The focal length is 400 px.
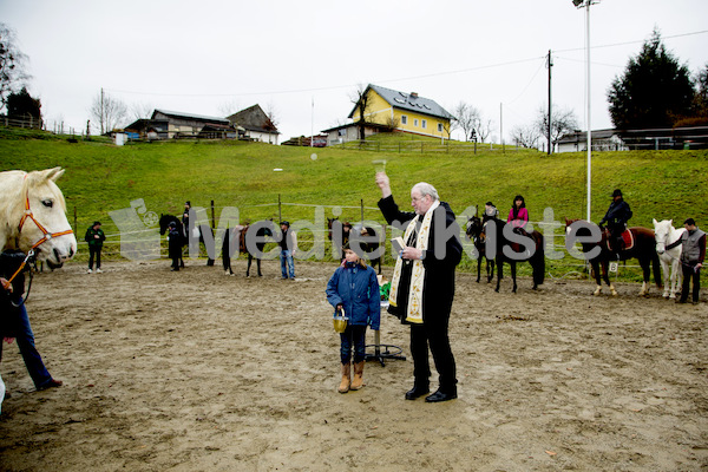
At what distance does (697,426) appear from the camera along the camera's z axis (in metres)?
3.72

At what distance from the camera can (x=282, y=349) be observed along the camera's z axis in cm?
611

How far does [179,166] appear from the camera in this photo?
124ft

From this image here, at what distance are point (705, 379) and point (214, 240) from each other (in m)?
16.4

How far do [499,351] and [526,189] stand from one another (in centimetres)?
1914

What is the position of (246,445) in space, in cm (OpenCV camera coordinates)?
(-94, 182, 345)

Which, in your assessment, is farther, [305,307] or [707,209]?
[707,209]

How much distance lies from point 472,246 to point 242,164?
96.0 feet

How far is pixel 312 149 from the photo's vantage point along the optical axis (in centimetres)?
4562

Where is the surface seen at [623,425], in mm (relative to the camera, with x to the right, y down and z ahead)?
(2551, 1792, 3760)

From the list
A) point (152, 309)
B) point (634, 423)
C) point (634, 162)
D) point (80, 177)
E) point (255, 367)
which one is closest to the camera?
point (634, 423)

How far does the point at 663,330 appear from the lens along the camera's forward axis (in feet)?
23.0

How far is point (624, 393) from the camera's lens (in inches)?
177

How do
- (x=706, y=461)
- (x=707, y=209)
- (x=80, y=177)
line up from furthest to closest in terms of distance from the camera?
(x=80, y=177) → (x=707, y=209) → (x=706, y=461)

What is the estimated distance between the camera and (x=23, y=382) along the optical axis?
4867mm

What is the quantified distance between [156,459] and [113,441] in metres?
0.59

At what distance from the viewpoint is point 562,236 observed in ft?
51.1

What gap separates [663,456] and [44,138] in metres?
50.9

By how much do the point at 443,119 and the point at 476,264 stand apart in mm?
56342

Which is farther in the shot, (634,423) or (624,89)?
(624,89)

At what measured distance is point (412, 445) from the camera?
3439mm

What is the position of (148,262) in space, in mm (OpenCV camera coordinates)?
(-9100, 1173, 17562)
